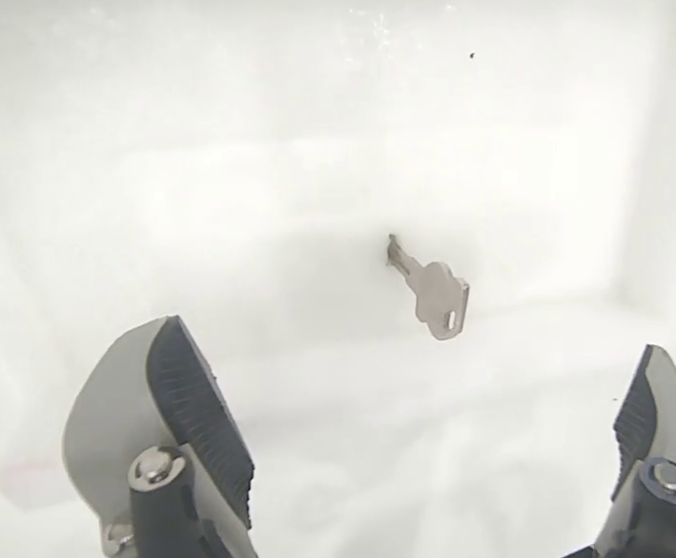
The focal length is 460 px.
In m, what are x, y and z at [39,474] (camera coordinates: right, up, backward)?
(-0.116, -0.076, -0.185)

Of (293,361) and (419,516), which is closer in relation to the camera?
(293,361)

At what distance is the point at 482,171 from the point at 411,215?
2.9 cm

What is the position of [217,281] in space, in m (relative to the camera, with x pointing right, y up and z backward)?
(-0.038, -0.001, -0.156)

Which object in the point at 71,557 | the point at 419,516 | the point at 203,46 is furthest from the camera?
the point at 419,516

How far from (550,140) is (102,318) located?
6.38 inches

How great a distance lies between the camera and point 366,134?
5.71 inches

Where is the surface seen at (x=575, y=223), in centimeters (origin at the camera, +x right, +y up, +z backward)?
(9.3, 2.2, -17.1)

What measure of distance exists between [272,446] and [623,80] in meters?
0.20

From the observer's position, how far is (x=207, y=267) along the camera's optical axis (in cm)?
15.3

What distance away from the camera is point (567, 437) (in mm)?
244

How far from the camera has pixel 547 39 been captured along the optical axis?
5.63 inches

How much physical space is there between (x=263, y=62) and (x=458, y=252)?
0.288ft

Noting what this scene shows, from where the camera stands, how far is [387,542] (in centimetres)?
24.9

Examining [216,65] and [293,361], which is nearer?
[216,65]

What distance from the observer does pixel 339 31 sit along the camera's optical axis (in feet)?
0.43

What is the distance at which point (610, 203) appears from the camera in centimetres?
17.0

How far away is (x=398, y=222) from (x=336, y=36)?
58mm

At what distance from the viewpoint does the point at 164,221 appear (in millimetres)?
146

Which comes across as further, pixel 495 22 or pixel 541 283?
pixel 541 283

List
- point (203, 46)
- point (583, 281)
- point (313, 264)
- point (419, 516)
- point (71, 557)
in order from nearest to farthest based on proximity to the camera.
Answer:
point (203, 46), point (313, 264), point (583, 281), point (71, 557), point (419, 516)

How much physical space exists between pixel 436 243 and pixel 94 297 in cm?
11.3

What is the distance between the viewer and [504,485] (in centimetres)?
25.1
